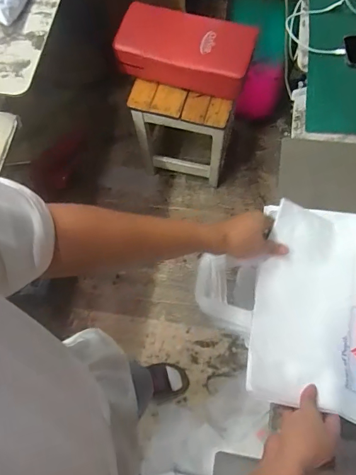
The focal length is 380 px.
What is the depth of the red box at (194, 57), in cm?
113.5
